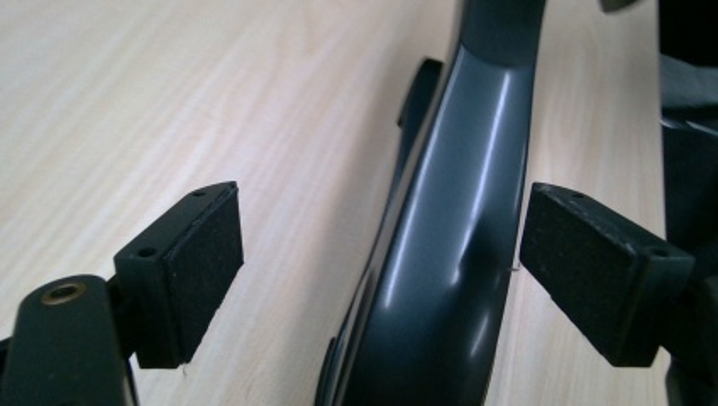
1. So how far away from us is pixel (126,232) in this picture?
About 17.7 cm.
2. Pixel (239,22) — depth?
About 25.6 cm.
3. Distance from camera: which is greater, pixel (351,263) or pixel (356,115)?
Pixel (356,115).
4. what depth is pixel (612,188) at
About 22.3 cm.
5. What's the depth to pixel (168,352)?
About 7.3 cm.
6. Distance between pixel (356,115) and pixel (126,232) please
About 14.0 cm.
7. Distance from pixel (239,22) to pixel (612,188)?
About 26.8 cm.
